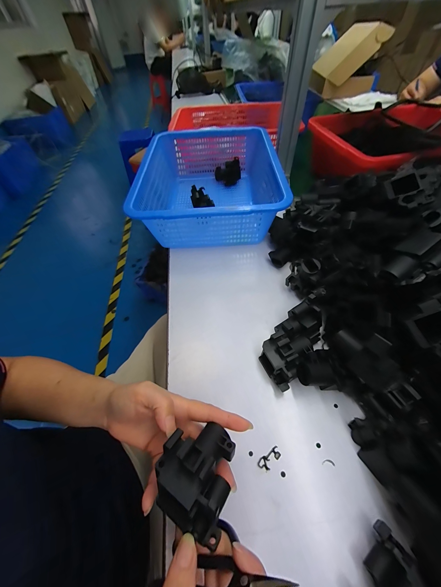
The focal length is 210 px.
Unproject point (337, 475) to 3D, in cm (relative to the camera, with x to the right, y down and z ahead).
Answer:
(13.1, 20.6, 24.2)

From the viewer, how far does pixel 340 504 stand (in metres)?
0.228

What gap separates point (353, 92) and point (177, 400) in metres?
1.734

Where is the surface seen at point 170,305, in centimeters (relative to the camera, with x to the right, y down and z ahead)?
(-9.3, 2.2, 39.6)

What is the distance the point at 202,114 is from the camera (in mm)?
784

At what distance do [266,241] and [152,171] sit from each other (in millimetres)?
313

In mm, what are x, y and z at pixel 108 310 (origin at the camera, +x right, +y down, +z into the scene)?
(-681, 104, 1307)

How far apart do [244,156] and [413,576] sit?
79.4 centimetres

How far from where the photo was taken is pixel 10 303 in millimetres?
1636

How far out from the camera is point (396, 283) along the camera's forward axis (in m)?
0.271

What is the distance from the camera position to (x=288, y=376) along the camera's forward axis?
274mm

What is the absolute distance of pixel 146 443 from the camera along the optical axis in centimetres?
23.6

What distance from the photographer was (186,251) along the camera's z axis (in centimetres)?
47.7

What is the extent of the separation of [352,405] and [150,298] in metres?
1.173

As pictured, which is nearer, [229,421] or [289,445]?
[229,421]

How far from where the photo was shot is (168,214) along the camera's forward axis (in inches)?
14.51

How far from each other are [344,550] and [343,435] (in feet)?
0.321

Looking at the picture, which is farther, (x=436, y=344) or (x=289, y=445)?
(x=289, y=445)

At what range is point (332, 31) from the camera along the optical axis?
53.06 inches

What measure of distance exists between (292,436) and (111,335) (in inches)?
48.44

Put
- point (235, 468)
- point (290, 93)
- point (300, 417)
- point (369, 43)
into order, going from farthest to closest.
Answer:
point (369, 43) > point (290, 93) > point (300, 417) > point (235, 468)

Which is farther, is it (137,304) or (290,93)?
(137,304)

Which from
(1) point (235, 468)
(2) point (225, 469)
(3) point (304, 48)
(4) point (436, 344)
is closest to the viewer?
(2) point (225, 469)
